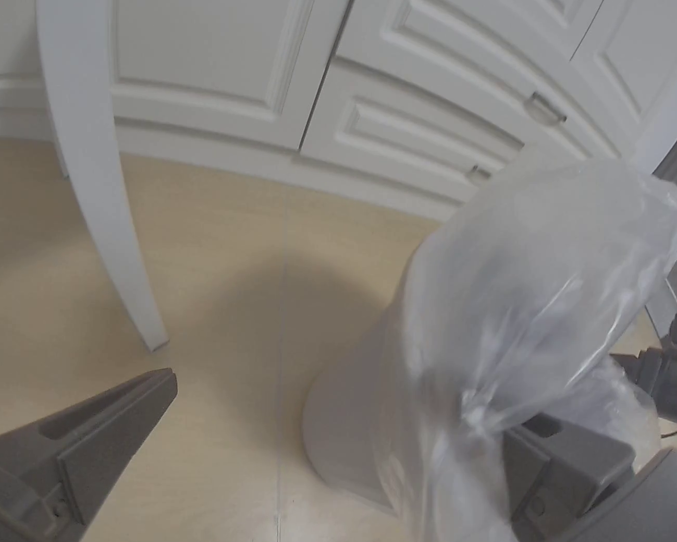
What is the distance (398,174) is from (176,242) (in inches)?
16.57

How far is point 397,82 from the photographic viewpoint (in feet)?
1.168

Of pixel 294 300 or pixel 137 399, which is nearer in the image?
pixel 137 399

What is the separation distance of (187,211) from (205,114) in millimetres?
166

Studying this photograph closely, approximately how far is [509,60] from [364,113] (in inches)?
10.25

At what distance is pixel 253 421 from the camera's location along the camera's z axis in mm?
270

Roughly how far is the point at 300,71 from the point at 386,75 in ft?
0.425

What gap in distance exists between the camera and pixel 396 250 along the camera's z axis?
1.733ft

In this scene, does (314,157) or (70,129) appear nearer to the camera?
(70,129)

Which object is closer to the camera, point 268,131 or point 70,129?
point 70,129

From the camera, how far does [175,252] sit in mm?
340

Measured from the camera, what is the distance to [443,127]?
431mm

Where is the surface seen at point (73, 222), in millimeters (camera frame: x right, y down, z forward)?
(-393, -64, 282)

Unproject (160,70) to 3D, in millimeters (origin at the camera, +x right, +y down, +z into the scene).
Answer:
(-262, -303, 285)

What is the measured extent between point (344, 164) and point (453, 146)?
213 millimetres

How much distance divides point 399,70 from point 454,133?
0.167 meters

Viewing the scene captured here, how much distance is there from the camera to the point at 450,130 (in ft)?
1.434

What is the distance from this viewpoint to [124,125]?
13.58 inches

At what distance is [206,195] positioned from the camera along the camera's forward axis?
0.421 metres

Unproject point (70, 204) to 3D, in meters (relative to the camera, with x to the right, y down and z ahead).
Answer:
(-0.422, -0.096, 0.292)

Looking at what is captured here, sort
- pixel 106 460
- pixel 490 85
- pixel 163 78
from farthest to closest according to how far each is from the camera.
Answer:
pixel 490 85
pixel 163 78
pixel 106 460

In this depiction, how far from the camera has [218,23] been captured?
0.251 meters

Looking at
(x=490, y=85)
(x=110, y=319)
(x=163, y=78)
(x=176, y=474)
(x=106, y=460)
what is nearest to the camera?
(x=106, y=460)
